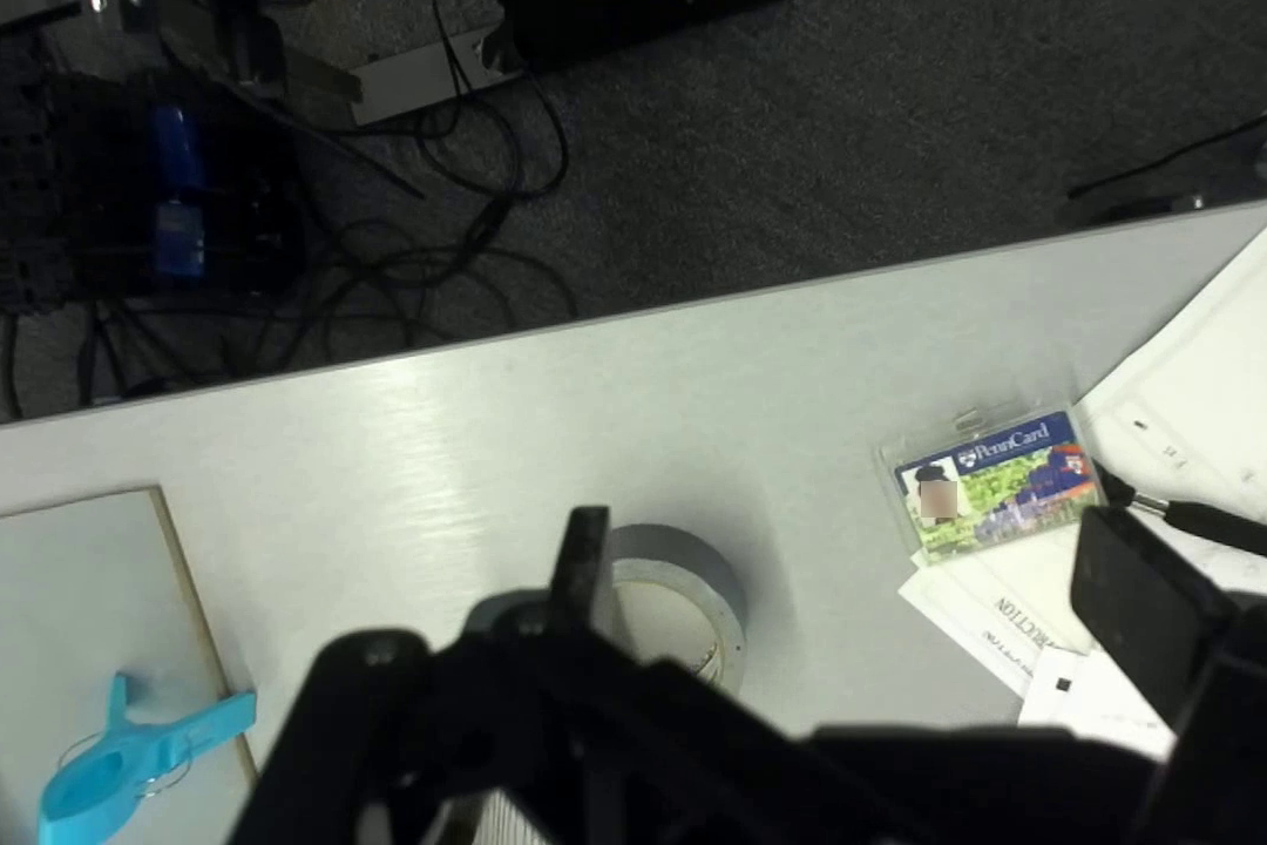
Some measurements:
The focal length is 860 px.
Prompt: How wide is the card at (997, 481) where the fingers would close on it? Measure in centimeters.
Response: 5.6 centimeters

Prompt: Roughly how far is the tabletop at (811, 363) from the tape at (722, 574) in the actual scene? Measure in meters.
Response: 0.114 meters

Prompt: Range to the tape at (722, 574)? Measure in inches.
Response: 16.9 inches

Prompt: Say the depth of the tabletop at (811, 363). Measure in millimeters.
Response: 422 millimeters

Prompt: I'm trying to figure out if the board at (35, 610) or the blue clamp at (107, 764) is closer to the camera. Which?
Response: the blue clamp

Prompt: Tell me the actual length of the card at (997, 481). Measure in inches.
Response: 3.4 inches

